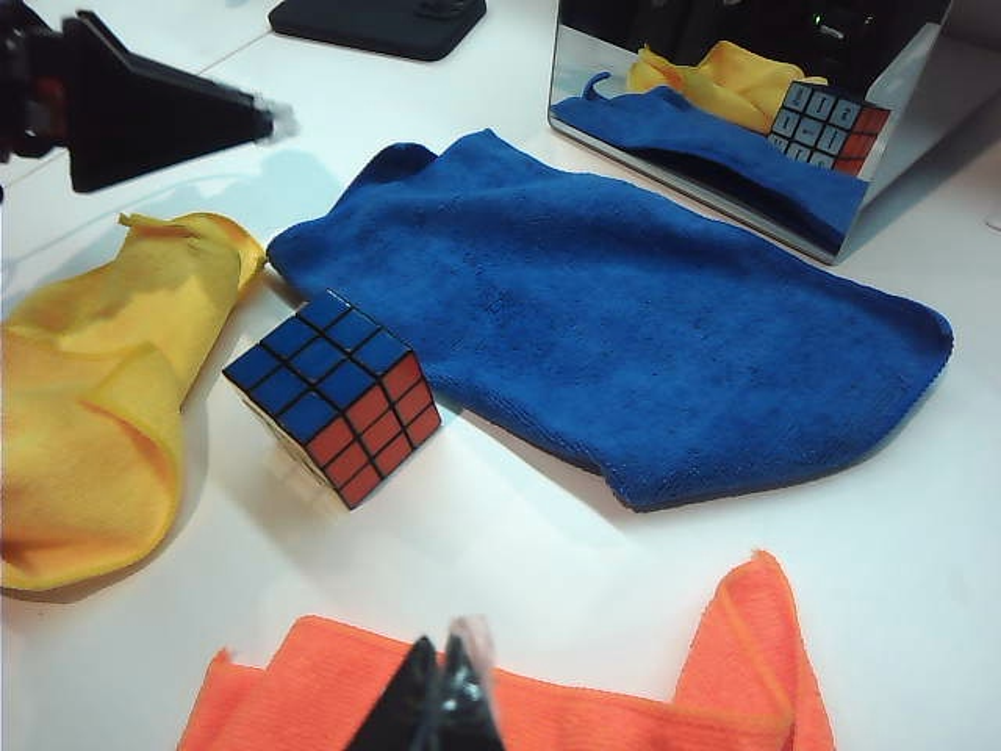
If a camera's view just spans the cube near (335,384), would the blue rag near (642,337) at that same distance fit inside it too?
No
For someone standing behind the camera and looking the same way, is the cube near (335,384) to their right or left?
Left
To shove the yellow cloth near (105,348) toward the middle of the image, which side of it do you press on, left or right?
Left
If this photo were flipped top to bottom, would the blue rag appear to the right or left of the cube near (335,384)?
Right
If the ratio of the length of the cube near (335,384) to the length of the blue rag were reported as greater than 1, would that be an error?
Yes
